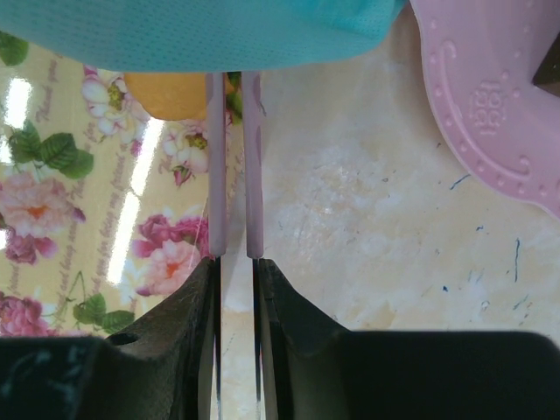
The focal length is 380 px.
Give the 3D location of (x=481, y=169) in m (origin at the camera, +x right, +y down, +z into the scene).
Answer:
(0.083, -0.017, 0.163)

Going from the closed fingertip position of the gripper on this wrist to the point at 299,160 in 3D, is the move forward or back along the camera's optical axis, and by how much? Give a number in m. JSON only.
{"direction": "forward", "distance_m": 0.027}

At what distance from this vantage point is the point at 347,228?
188 mm

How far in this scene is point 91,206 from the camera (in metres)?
0.164

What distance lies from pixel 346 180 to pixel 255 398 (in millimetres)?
131

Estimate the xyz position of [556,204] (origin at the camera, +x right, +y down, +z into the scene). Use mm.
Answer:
(124, -3, 178)

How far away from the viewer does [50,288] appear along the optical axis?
172 mm

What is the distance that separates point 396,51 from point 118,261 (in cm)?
15.7

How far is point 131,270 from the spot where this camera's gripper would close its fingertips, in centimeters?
6.2

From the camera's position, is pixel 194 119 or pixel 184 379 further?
pixel 194 119

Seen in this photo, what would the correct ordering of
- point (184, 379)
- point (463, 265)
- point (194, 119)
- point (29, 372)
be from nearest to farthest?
point (29, 372) → point (184, 379) → point (194, 119) → point (463, 265)

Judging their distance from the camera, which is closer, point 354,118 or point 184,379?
point 184,379

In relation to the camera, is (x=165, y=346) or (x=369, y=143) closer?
(x=165, y=346)

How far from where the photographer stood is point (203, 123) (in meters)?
0.161

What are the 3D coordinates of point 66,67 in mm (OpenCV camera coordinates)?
(-87, -58, 147)

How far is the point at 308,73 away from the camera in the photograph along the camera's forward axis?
16.5 centimetres

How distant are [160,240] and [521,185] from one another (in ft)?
0.537

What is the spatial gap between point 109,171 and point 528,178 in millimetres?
185

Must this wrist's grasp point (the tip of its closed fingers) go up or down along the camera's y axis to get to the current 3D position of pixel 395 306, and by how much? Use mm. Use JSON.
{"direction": "down", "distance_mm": 29}

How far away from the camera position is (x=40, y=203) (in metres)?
0.161

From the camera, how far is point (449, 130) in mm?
155

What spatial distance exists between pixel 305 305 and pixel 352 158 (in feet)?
0.323

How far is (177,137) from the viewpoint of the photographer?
0.161 meters

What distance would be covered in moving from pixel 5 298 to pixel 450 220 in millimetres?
220

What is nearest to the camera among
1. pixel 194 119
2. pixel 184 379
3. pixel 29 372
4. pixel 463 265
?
pixel 29 372

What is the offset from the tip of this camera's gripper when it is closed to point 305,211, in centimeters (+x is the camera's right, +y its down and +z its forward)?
(2.7, -2.1, 3.4)

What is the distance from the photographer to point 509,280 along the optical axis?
0.207m
